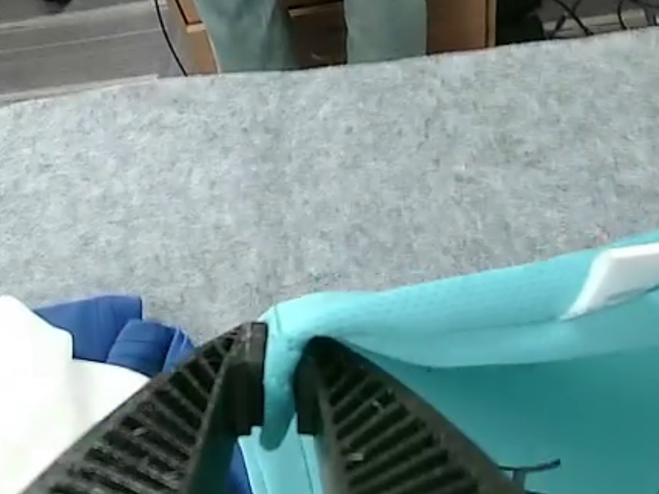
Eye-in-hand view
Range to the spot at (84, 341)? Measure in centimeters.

28.8 centimeters

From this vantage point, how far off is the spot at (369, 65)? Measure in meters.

0.358 meters

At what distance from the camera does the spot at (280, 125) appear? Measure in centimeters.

34.8 centimeters

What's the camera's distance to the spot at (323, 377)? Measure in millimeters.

114 millimeters

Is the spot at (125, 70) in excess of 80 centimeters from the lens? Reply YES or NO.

YES

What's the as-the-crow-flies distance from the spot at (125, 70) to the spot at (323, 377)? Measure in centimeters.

143.1 centimeters

